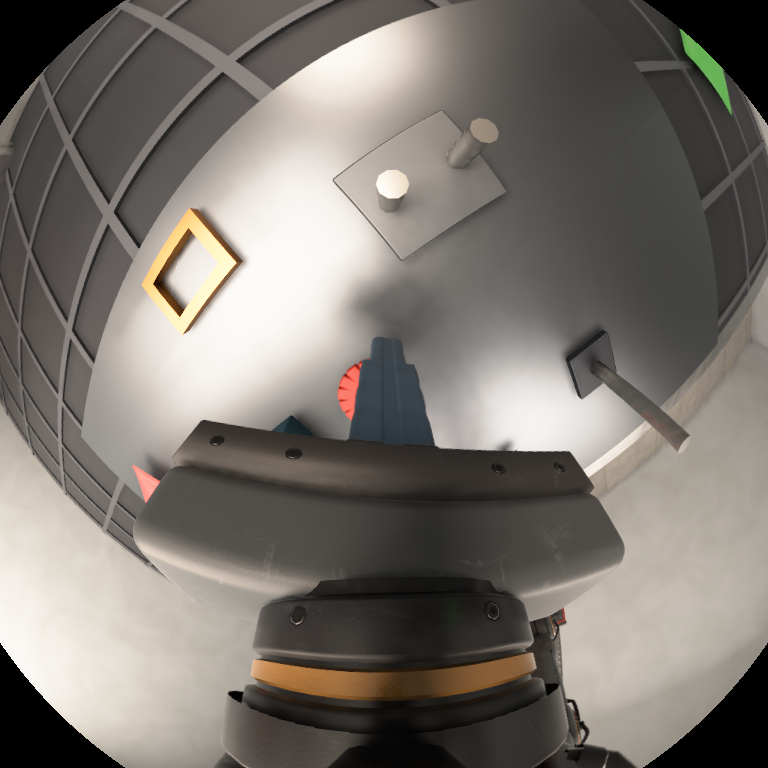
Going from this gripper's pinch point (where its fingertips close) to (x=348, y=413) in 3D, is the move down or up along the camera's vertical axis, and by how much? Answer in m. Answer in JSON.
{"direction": "down", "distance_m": 0.050}

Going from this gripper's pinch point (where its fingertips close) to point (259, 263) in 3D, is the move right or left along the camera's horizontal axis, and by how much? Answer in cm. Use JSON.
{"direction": "left", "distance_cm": 10.1}

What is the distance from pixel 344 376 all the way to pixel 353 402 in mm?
26

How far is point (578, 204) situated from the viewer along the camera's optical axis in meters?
0.165

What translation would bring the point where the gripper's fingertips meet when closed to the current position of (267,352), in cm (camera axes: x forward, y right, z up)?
(2.4, -10.4, 0.4)

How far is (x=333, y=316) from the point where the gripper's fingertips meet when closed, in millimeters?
53

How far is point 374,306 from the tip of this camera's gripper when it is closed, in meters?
0.039

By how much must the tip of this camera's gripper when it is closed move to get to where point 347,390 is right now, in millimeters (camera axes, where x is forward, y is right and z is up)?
(33, -33, -29)

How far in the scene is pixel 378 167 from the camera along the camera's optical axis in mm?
152

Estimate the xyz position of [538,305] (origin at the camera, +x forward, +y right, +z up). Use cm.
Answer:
(21.1, 13.5, 6.8)

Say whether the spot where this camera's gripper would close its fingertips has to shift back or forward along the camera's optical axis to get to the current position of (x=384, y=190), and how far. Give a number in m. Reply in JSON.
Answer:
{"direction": "back", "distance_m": 0.094}

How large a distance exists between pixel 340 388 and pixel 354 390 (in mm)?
12

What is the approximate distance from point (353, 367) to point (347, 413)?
46 mm

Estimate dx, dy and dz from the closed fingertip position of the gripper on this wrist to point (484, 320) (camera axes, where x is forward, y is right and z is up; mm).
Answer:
(12, 83, 30)

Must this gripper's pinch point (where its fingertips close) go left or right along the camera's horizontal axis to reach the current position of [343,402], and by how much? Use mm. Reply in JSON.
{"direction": "left", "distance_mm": 37}

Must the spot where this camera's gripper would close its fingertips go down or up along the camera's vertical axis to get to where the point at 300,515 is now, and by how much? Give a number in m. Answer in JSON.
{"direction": "down", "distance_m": 0.052}

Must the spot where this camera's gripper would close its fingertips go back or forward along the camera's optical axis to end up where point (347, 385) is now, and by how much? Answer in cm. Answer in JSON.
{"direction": "forward", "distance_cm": 3.1}

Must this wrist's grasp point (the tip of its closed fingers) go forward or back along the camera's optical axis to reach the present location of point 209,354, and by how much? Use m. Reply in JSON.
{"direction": "forward", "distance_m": 0.023}

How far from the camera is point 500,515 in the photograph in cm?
5.8

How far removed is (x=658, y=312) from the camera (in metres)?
0.205
